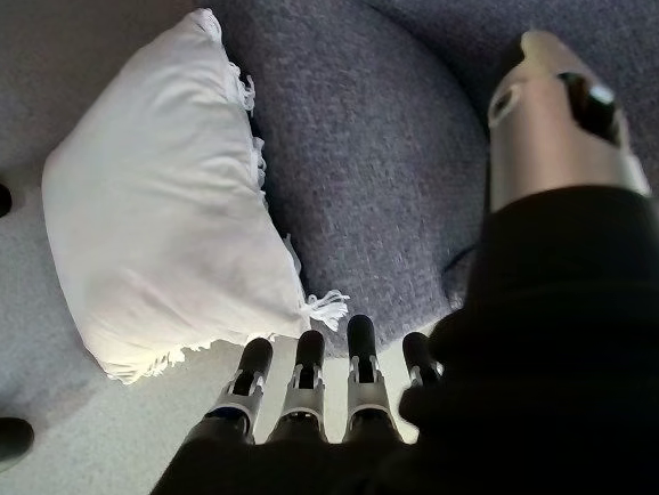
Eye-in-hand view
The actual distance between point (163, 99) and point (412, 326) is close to 393 mm.
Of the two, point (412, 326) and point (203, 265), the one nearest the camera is point (203, 265).
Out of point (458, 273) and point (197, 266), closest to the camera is point (197, 266).
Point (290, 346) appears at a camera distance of 687 mm.
